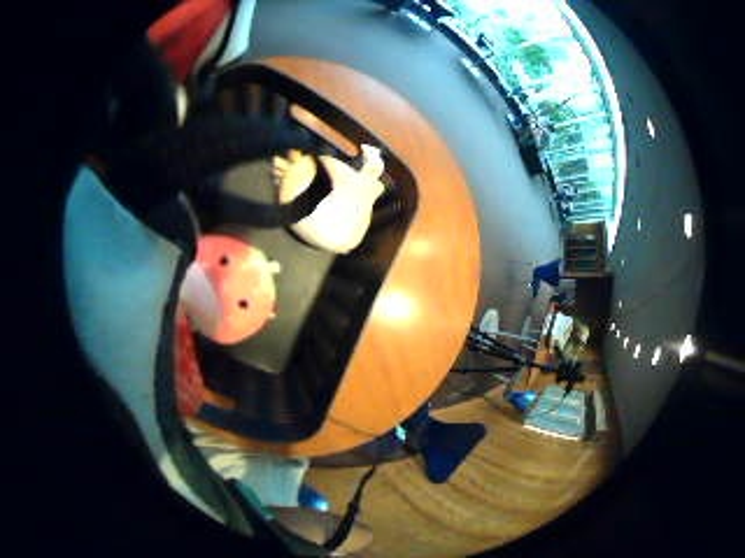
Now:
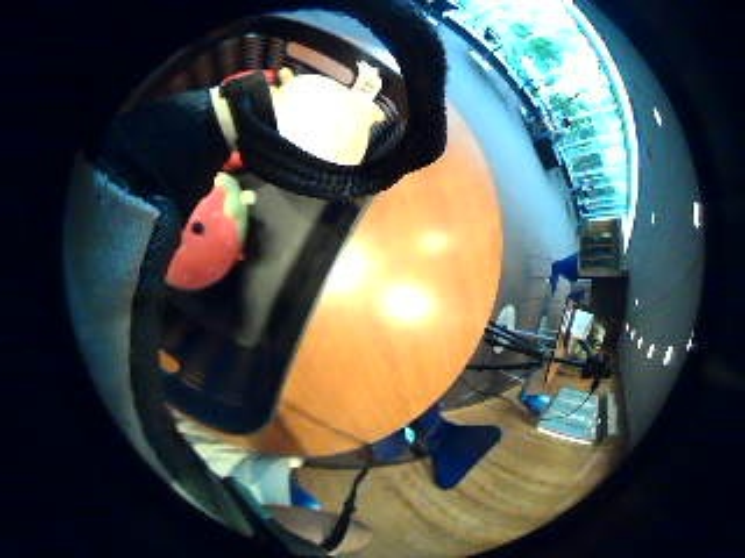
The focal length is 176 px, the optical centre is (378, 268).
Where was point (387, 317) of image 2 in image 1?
[383, 341]
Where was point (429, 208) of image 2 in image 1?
[417, 249]
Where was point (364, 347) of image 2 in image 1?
[366, 365]
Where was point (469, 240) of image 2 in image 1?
[450, 271]
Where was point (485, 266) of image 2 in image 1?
[463, 290]
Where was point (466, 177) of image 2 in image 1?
[451, 215]
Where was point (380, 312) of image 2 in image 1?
[378, 338]
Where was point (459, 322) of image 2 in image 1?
[440, 338]
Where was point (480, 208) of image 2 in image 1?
[461, 240]
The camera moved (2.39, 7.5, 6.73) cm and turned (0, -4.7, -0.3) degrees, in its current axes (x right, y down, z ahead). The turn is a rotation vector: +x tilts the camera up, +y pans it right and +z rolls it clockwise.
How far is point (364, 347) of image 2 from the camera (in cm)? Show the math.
Same point in image 1: (366, 365)
Lens distortion: too large to triangulate
Depth ≈ 27.2 cm
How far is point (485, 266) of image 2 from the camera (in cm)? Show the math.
Same point in image 1: (463, 290)
Lens distortion: too large to triangulate
Depth ≈ 40.5 cm
